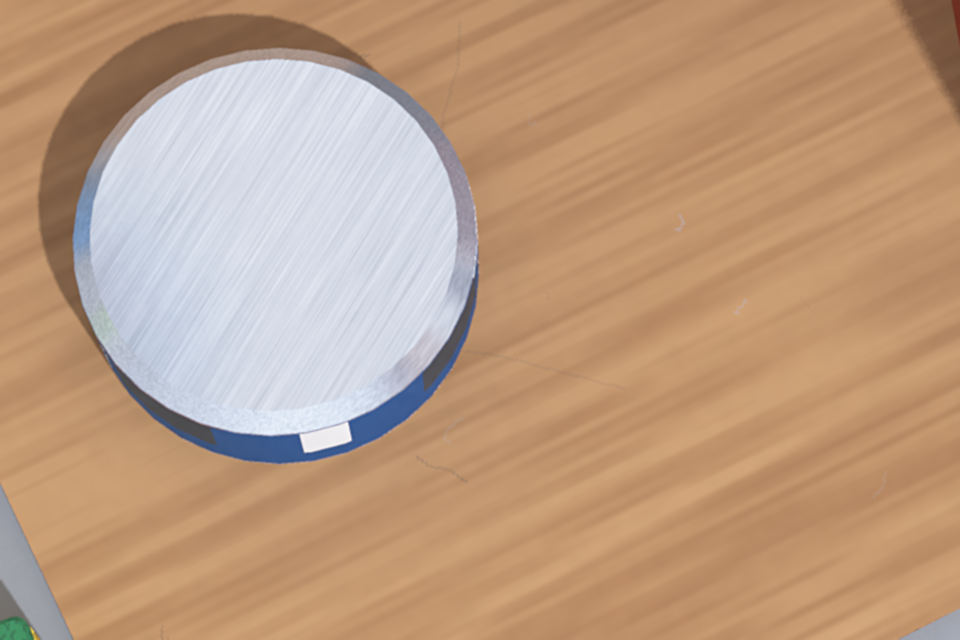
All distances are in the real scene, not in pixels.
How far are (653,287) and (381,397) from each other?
2.91 inches

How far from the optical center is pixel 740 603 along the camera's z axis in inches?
27.41

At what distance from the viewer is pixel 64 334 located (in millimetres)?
714

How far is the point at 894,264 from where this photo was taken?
716 millimetres

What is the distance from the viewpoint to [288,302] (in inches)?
26.72

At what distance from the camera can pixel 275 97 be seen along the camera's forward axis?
27.20 inches

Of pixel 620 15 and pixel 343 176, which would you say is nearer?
pixel 343 176

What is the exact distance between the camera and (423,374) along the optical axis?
68.2 cm

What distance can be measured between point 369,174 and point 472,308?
39mm

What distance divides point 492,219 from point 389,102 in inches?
1.72

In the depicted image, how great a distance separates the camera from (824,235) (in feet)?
2.356

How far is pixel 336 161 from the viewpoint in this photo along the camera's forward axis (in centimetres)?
68.7

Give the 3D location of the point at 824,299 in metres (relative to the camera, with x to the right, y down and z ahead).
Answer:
(0.075, -0.004, 0.714)

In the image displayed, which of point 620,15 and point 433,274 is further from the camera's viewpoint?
point 620,15

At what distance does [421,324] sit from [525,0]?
0.095 metres

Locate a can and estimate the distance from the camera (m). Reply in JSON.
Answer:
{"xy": [278, 255], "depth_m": 0.682}

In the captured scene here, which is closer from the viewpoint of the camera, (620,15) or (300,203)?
(300,203)

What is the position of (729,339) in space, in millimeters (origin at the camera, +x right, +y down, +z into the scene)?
(54, 4, 712)
